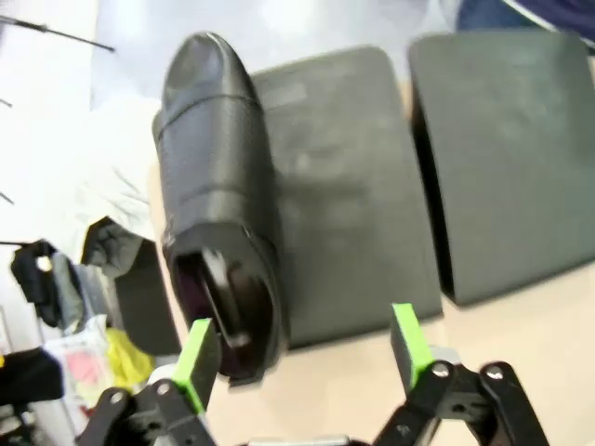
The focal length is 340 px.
what is distance of pixel <110, 314> to the camera
About 126.7 centimeters
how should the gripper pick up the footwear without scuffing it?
grip it gently by the opening's edge
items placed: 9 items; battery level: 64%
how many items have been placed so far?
9 items
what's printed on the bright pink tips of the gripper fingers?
the tips are bright green, not pink
between the shoe located at <218, 187> and pixel <420, 229> which is further from camera
Pixel <420, 229>
Determine whether the point located at <354, 187> is located at a distance greater than 20 centimeters from the camera. True or false?
True
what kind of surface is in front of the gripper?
a pale beige tabletop
